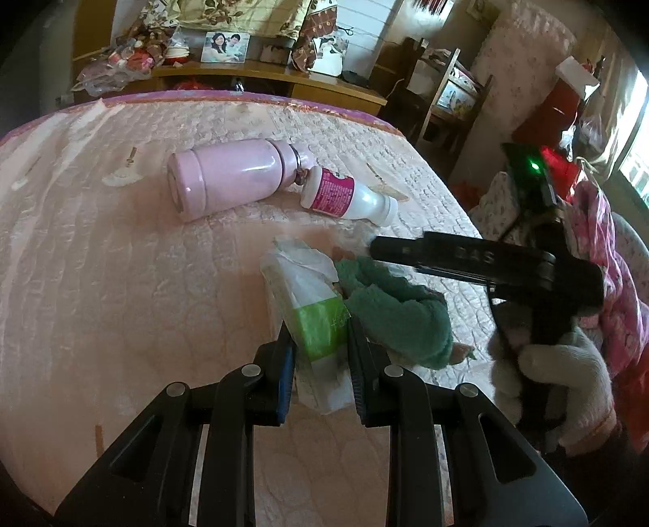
To grasp the magenta label at (334, 194), the gripper must open about 4 cm.
In this image, the depth of the magenta label at (334, 194) is roughly 25 cm.
